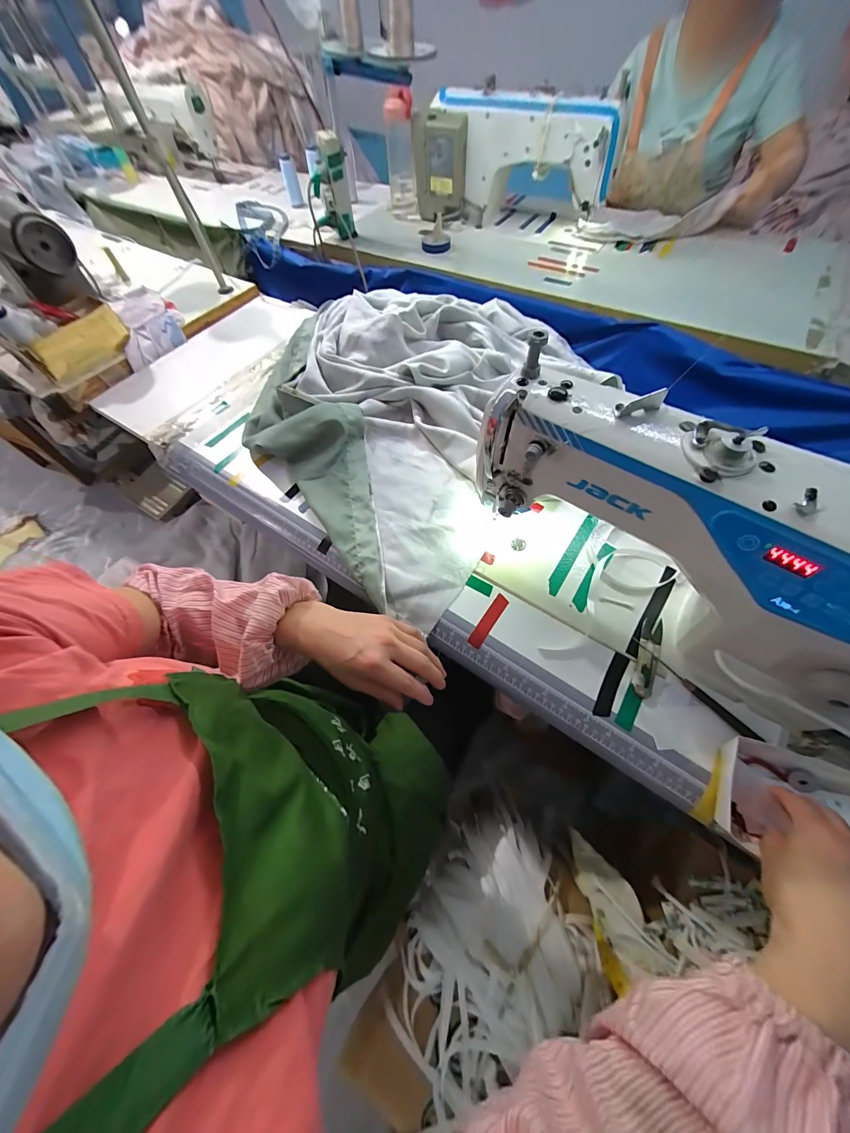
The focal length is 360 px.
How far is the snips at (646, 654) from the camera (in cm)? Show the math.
Endpoints: (659, 618), (643, 700)
Actual span: about 9.7 cm
Span in the image = sqrt((659 - 643)^2 + (700 - 618)^2) = 84 px
Depth = focal length * actual span / span in the image = 360 * 9.7 / 84 = 41.6 cm
